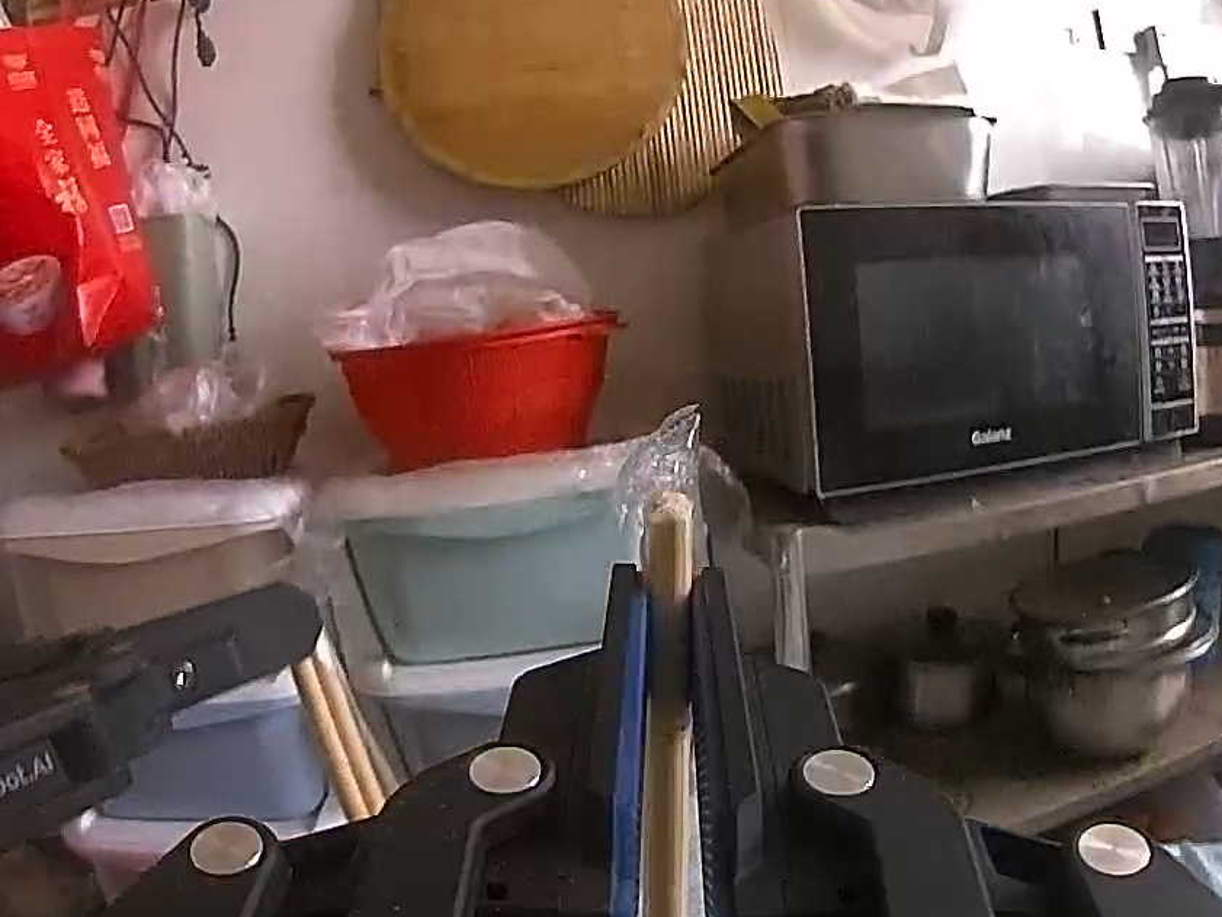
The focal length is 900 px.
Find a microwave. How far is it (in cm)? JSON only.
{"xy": [879, 348], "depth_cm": 78.3}
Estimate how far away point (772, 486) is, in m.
0.888
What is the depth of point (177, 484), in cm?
72.5
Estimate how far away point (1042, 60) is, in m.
1.213
